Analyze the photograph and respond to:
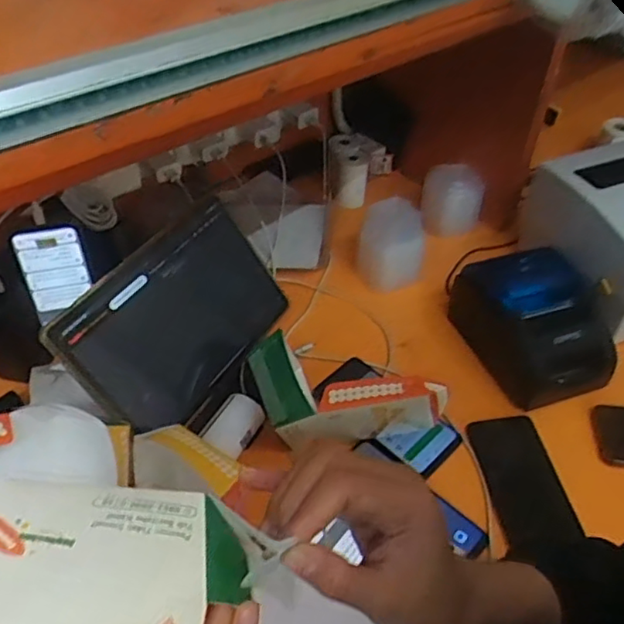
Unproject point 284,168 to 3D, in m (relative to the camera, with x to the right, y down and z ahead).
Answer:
(-0.044, -0.233, 1.001)

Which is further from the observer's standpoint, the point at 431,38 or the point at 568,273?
the point at 568,273

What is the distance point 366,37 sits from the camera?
0.51 metres

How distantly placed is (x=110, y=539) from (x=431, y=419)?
0.47 metres

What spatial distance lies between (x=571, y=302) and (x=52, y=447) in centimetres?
57.0

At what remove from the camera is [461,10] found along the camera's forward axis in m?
0.55

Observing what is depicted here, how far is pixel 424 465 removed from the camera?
662mm

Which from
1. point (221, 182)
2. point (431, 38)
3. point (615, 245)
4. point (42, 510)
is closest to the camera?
point (42, 510)

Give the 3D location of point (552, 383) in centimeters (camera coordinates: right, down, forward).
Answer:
(27.4, 8.1, 69.5)

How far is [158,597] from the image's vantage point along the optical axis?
221 mm

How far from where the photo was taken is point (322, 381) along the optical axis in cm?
74.8

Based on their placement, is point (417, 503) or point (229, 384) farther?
point (229, 384)

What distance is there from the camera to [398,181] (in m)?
1.00

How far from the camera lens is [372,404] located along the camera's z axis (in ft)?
1.92

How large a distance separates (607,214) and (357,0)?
37.8cm

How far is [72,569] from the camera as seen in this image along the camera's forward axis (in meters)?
0.23

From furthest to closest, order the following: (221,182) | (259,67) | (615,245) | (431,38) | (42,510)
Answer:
(221,182) > (615,245) > (431,38) > (259,67) > (42,510)

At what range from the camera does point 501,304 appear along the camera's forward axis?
0.72 metres

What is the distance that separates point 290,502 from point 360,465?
0.118 feet

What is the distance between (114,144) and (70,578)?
29.1cm

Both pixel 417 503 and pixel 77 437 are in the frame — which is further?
pixel 77 437

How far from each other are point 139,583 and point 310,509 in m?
0.07

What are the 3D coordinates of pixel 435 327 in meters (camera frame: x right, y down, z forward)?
(0.161, 0.020, 0.794)
